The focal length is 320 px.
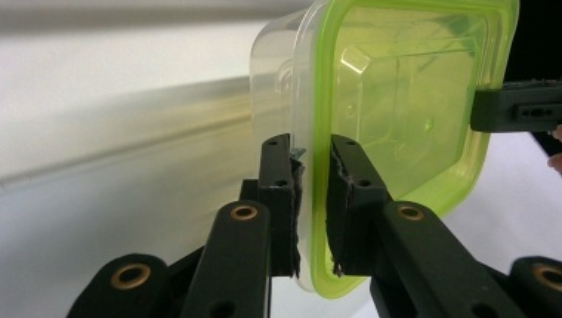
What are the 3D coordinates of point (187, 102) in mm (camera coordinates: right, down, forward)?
(-57, -34, 193)

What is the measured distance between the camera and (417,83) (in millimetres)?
179

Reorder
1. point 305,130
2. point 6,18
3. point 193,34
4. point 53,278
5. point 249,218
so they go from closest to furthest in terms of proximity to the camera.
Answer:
point 249,218 < point 305,130 < point 53,278 < point 6,18 < point 193,34

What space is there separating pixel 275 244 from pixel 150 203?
115 millimetres

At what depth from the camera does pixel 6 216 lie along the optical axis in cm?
14.1

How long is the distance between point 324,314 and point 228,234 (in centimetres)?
14.9

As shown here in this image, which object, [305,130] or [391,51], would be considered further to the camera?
[391,51]

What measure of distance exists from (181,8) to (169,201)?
0.452ft

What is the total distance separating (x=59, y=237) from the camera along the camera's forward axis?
0.15m

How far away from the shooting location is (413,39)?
16.9 cm

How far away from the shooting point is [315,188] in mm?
97

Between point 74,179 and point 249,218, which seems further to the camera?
point 74,179

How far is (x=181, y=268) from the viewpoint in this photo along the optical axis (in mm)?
66

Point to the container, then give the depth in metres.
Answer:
(401,123), 0.182 metres

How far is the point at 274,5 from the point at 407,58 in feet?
0.48

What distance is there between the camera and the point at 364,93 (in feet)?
0.54

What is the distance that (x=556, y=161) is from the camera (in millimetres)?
213

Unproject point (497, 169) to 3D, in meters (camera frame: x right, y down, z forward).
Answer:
(0.234, 0.011, 0.347)
